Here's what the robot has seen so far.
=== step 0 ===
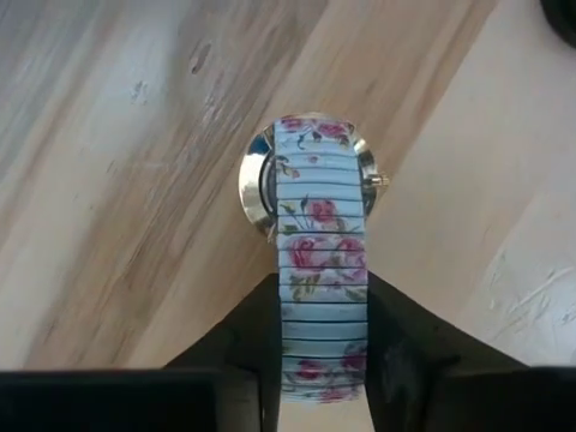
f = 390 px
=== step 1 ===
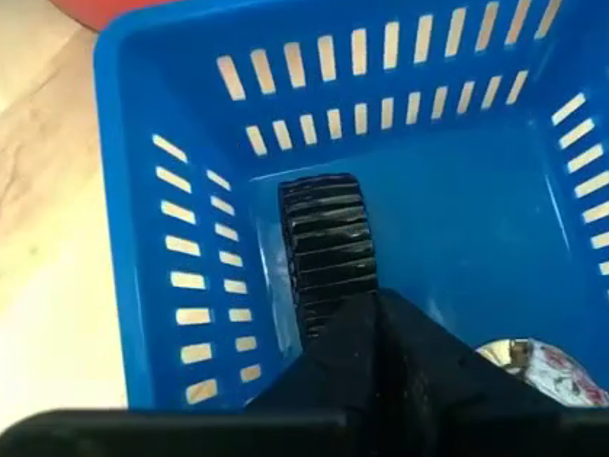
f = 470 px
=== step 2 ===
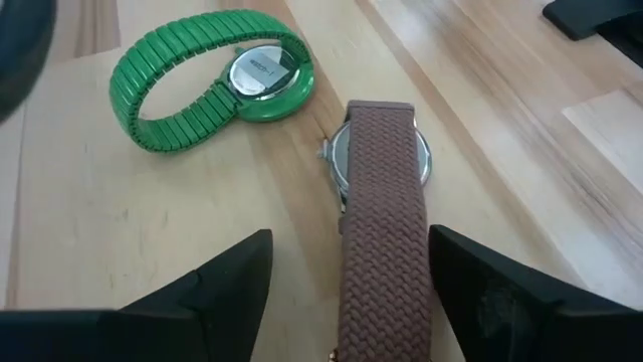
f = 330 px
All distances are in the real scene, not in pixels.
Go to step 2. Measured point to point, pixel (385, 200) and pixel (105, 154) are 110 mm apart.
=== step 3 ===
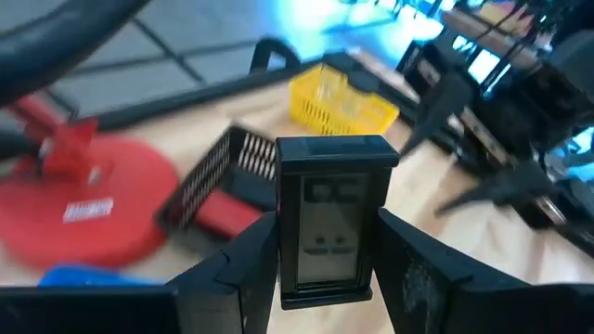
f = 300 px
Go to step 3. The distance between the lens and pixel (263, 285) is 75 mm.
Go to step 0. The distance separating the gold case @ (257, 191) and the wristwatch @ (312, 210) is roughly 19 mm.
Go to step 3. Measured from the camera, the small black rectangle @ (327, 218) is 98 mm away.
